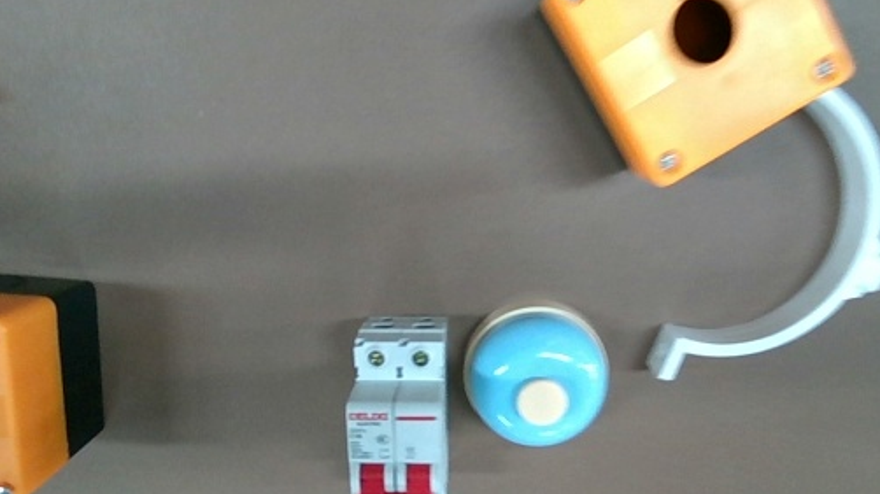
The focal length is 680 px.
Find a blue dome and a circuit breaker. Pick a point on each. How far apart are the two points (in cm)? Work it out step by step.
Blue dome: at (537, 375), depth ≈ 27.5 cm
Circuit breaker: at (395, 414), depth ≈ 25.3 cm
Gap across the image ≈ 5.6 cm
Depth gap = 27.5 − 25.3 = 2.2 cm
Total distance = √(gap across the image² + depth gap²) = √(5.6² + 2.2²) = 6.0 cm
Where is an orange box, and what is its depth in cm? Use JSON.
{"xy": [698, 20], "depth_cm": 22.2}
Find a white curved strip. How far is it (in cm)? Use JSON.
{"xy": [831, 265], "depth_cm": 29.2}
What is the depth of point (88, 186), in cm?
29.7
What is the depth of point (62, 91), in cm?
28.6
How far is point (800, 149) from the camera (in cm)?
28.6
